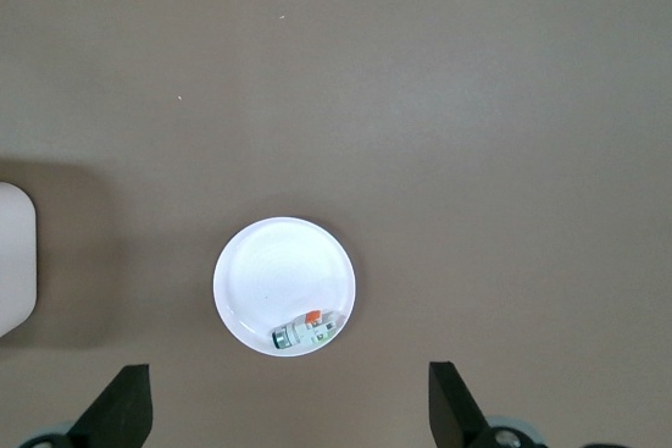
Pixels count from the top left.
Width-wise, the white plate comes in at 7.2 inches.
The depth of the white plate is 24.6 inches.
